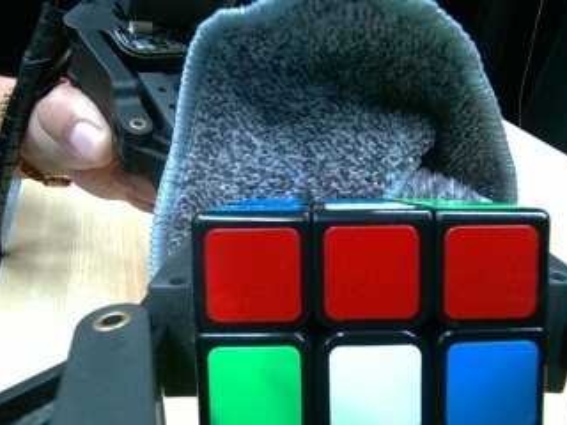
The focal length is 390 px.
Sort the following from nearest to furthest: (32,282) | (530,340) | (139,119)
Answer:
(530,340) → (139,119) → (32,282)

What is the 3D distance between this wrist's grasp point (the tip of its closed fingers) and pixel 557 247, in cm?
31.1

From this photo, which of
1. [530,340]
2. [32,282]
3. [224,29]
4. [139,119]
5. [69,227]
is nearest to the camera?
[530,340]

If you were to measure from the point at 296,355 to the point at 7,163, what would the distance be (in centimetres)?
23.4

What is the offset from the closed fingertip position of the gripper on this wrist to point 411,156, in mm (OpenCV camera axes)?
(16, -21, -12)

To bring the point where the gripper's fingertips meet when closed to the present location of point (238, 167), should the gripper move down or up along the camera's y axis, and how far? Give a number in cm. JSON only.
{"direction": "up", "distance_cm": 1.8}

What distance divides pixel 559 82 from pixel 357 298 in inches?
60.65

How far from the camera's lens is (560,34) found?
1148 millimetres

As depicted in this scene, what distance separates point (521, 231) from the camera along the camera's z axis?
63mm

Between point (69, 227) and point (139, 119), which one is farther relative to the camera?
point (69, 227)

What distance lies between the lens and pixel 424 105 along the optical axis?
9.6 cm

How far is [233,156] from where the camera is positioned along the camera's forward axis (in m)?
0.102

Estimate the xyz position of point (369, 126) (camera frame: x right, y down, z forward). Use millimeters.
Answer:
(23, -23, 100)

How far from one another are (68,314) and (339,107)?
0.247 metres

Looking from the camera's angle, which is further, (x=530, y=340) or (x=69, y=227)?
(x=69, y=227)

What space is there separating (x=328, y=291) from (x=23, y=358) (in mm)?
250

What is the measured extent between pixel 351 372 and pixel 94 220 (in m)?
0.326

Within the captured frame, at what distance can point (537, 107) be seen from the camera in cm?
128.4

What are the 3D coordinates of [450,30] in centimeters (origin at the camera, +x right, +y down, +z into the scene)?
(3.8, -4.1, 8.4)

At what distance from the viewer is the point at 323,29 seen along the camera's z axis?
0.291 ft

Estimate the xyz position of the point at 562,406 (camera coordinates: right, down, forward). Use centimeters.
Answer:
(16.6, 11.6, 21.5)

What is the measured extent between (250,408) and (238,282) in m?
0.022

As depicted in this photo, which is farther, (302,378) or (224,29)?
(224,29)

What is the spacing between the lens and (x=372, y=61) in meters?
0.092

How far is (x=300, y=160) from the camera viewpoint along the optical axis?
103 mm

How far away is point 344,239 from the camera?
0.064m

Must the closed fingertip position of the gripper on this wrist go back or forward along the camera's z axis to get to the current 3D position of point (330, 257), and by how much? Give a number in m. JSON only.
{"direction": "back", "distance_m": 0.047}
